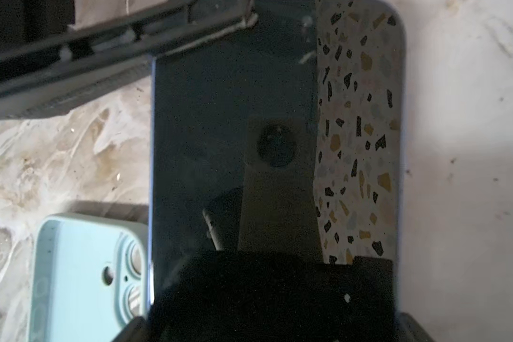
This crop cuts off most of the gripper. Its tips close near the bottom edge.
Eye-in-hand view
[request] How far away is the phone case at x=79, y=311 from the hand's fingertips? A rough figure will do.
[reply] approx. 109 mm
